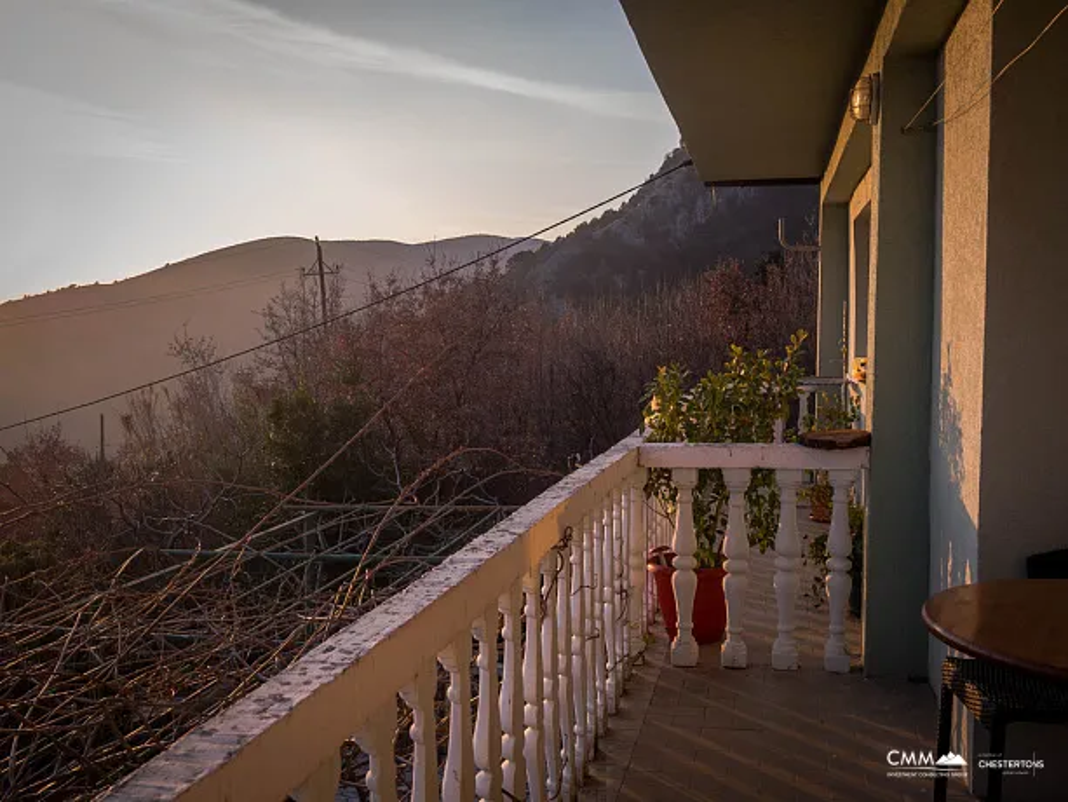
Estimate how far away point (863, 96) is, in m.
3.893
